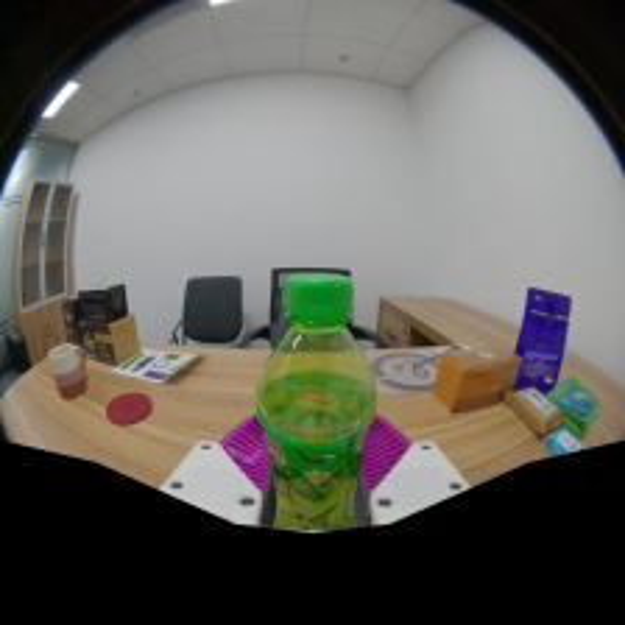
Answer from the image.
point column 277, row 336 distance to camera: 1.099 m
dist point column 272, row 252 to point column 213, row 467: 1.590 m
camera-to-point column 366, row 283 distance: 1.662 m
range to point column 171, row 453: 0.206 m
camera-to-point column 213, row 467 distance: 0.073 m
